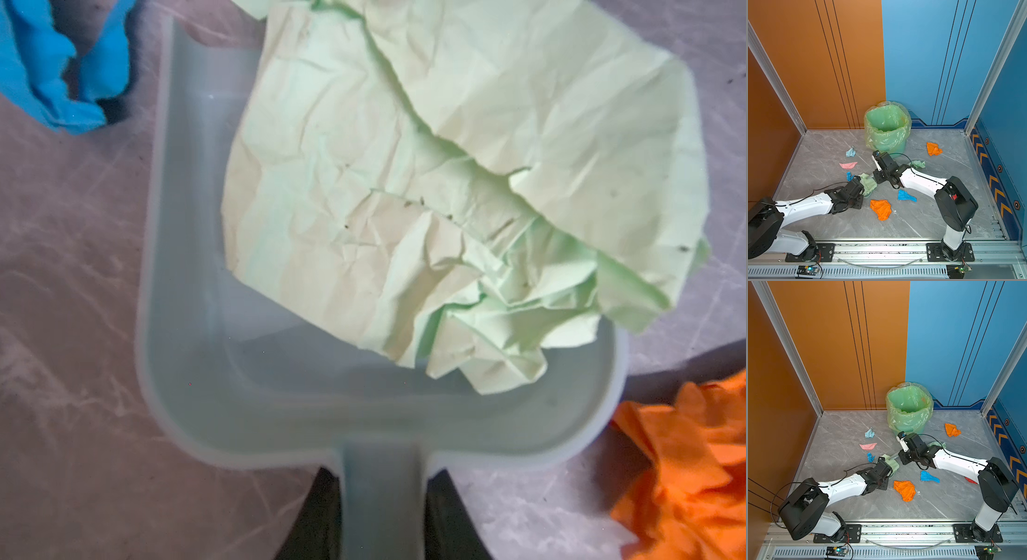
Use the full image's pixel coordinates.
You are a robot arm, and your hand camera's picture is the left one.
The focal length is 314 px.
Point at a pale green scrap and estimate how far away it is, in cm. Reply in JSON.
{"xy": [430, 194], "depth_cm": 8.4}
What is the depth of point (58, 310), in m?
0.100
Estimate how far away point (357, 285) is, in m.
0.086
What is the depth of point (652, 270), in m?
0.061
